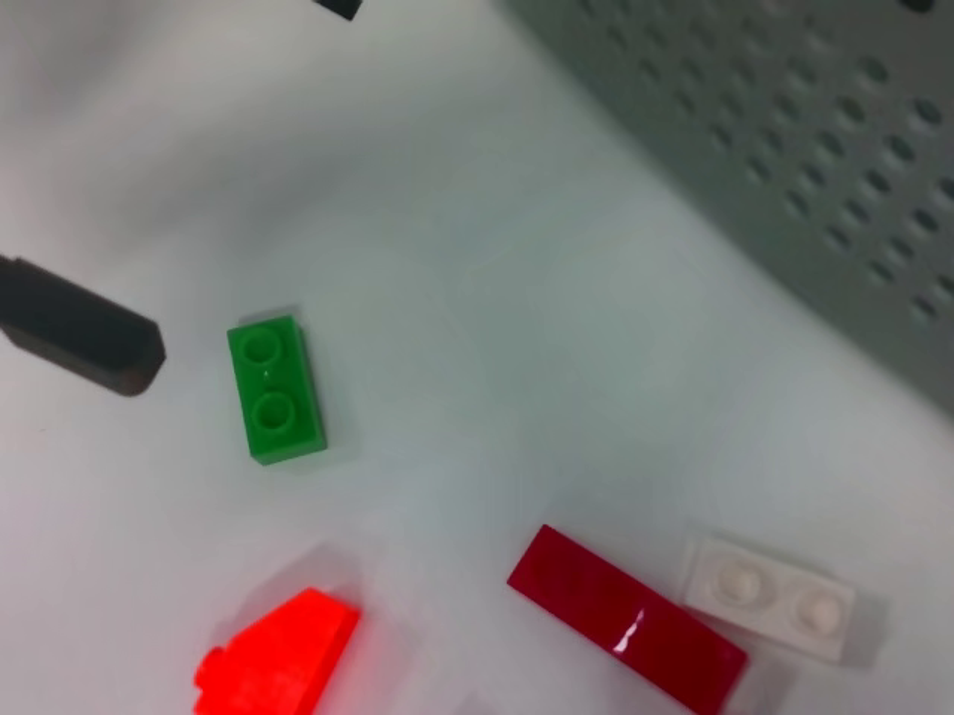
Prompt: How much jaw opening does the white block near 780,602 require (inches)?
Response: roughly 0.6 in

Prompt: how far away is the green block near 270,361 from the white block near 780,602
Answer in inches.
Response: roughly 4.7 in

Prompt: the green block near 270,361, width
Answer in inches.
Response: roughly 0.6 in

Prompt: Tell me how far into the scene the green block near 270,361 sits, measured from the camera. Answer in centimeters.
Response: roughly 20.4 cm

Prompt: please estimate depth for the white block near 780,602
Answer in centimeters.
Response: roughly 18.4 cm

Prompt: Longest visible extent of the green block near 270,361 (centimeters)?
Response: roughly 3.2 cm

